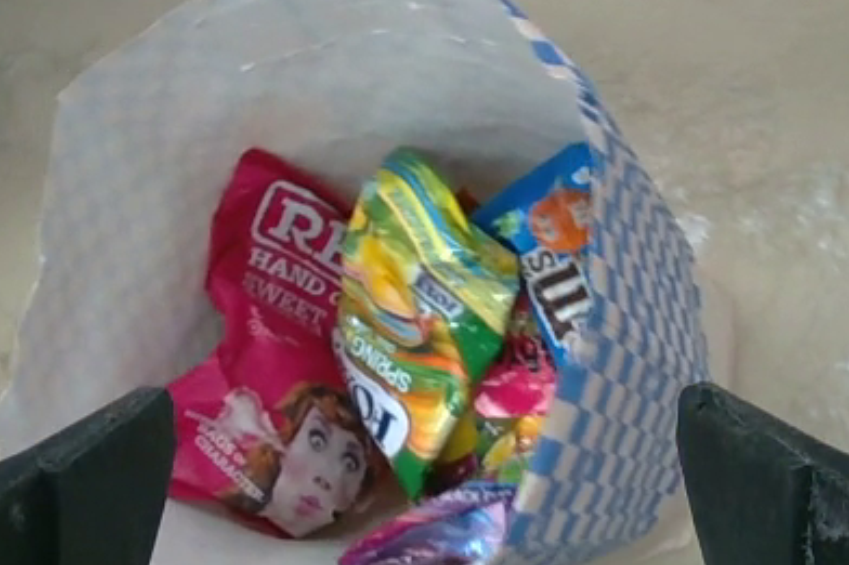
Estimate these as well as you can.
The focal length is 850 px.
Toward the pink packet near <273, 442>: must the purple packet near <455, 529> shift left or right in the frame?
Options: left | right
left
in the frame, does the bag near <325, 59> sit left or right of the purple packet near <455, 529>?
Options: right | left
left
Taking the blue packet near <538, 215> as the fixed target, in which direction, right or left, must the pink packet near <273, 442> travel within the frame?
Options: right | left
right
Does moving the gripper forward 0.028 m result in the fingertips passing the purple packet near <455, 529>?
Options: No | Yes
No
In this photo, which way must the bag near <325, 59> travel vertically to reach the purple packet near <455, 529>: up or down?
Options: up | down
down
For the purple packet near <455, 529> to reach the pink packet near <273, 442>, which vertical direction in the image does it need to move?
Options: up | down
up
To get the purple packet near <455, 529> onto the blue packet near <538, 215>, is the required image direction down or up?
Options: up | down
up
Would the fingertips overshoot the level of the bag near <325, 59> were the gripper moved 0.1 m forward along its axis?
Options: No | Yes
No
